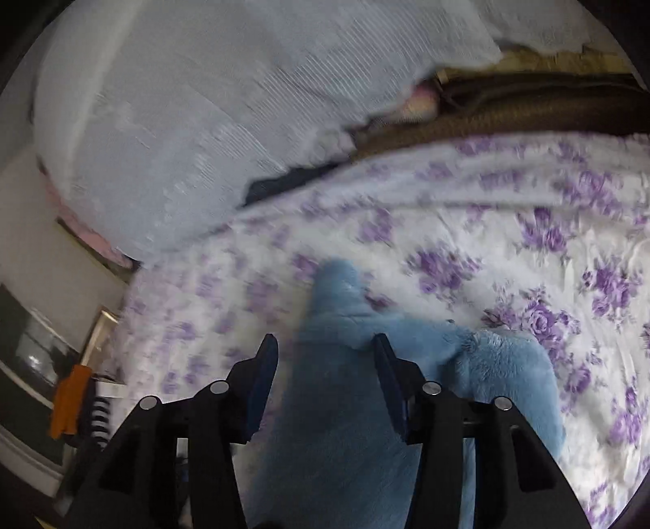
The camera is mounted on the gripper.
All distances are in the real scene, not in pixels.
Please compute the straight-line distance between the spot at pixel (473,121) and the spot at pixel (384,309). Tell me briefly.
Around 30.5 centimeters, point to point.
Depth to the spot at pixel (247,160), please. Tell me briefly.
46.6 centimeters or so.
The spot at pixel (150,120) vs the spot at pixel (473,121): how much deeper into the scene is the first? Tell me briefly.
Close to 12.2 centimeters.
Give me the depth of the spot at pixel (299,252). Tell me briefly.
Maybe 30.6 centimeters.
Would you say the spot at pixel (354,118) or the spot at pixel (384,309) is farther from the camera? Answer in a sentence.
It's the spot at pixel (354,118).
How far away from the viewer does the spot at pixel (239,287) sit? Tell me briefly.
Approximately 37.1 centimeters.
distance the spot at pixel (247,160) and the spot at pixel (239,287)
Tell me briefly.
Just about 27.7 centimeters.
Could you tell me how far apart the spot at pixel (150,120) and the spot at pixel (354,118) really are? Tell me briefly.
Roughly 46.9 centimeters.
